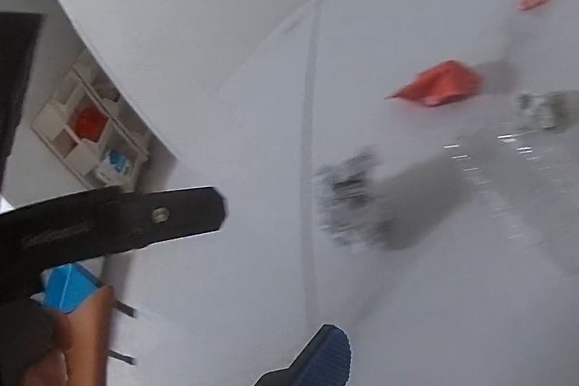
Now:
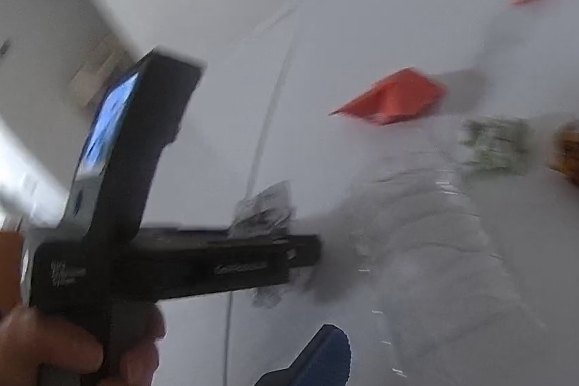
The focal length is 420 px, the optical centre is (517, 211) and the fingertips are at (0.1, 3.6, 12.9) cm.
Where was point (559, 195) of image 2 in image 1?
out of view
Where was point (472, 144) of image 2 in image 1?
[522, 112]
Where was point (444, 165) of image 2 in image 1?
[505, 129]
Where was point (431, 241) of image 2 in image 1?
[506, 183]
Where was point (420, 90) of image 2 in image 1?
[465, 77]
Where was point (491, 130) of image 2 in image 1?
[538, 99]
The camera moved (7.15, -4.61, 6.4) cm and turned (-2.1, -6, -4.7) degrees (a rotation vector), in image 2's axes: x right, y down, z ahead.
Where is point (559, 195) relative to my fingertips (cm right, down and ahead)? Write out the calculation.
Same point in image 1: out of view, so can't triangulate
Depth: about 23.4 cm
Right of the camera = (x - centre x) * depth / focal length = (559 - 517) * 23.4 / 420 = 2.3 cm
Down from the camera = (y - centre y) * depth / focal length = (195 - 211) * 23.4 / 420 = -0.9 cm
Offset = (right, down, depth) - fingertips = (2.3, -0.9, 23.4) - (0.1, 3.6, 12.9) = (2.2, -4.5, 10.5) cm
Would closing now pinch that exact spot? no
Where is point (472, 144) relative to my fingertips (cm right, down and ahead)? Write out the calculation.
Same point in image 1: (522, 112)
Lens distortion: small
With the camera's turn undone = (522, 112) rotated by (2.1, 6, 4.7) degrees = (575, 97)
Disparity in x = 575 - 472 = 103 px
Pixels from centre = 575 - 517 = 58 px
Depth = (focal length * move right - pixels from centre * move ahead) / disparity = (420 * 7.15 - 58 * 6.4) / 103 = (3003 - 371.2) / 103 = 2631.8 / 103 = 25.6 cm
Right of the camera = (x - centre x) * depth / focal length = (472 - 517) * 25.6 / 420 = -2.7 cm
Down from the camera = (y - centre y) * depth / focal length = (144 - 211) * 25.6 / 420 = -4.1 cm
Offset = (right, down, depth) - fingertips = (-2.7, -4.1, 25.6) - (0.1, 3.6, 12.9) = (-2.8, -7.7, 12.7) cm
Would closing now pinch that exact spot? no
